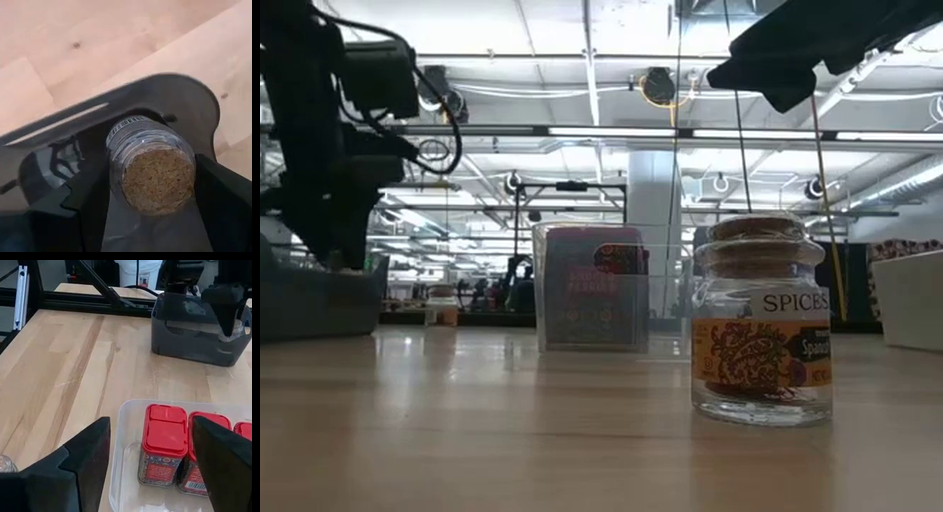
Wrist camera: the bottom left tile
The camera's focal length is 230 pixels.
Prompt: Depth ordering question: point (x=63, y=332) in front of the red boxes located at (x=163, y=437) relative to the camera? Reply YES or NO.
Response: NO

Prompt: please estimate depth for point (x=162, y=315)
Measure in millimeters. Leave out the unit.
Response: 549

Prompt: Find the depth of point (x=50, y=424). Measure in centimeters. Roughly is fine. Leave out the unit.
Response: 35

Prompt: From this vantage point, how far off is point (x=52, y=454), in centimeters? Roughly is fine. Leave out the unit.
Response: 7

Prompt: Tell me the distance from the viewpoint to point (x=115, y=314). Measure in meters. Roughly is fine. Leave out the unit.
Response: 0.60

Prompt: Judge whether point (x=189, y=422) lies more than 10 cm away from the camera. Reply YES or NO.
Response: YES

